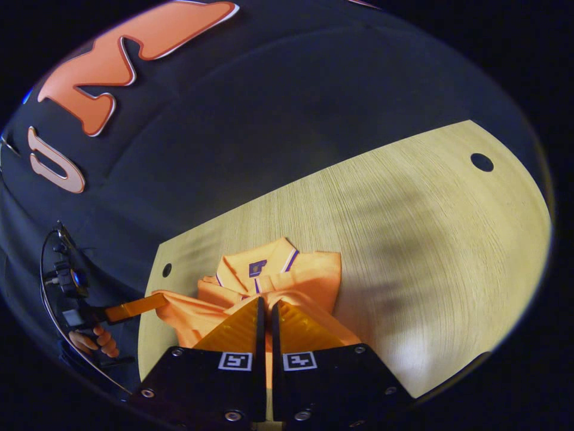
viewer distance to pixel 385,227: 25.2 cm.
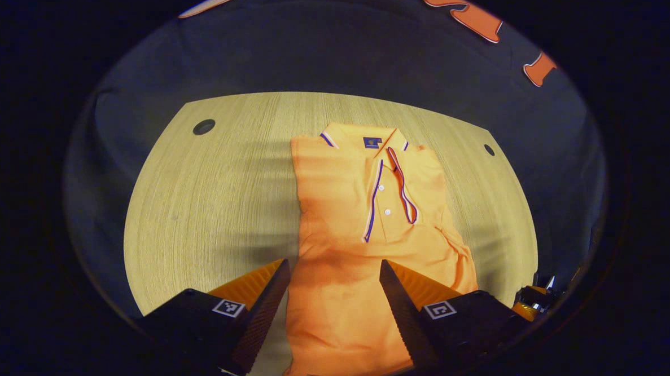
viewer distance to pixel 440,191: 29.7 cm.
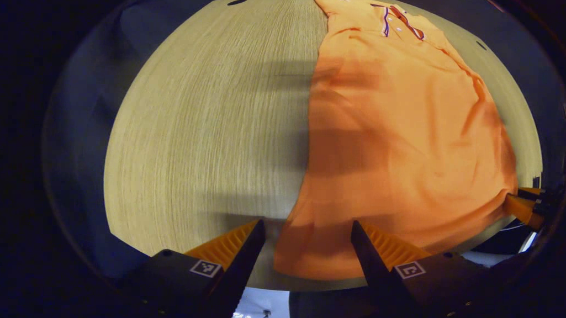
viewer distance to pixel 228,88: 18.1 cm.
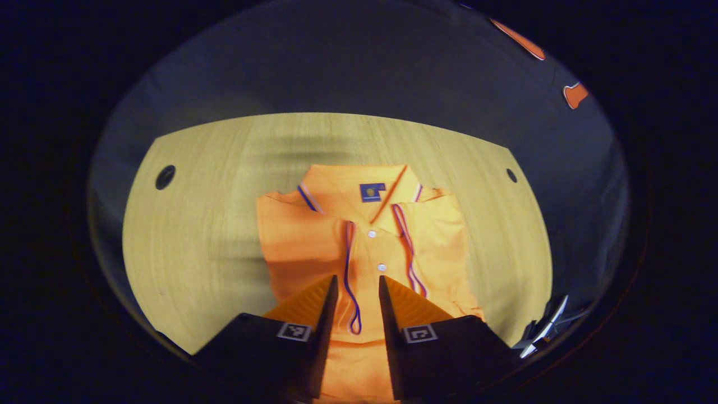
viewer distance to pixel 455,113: 32.5 cm.
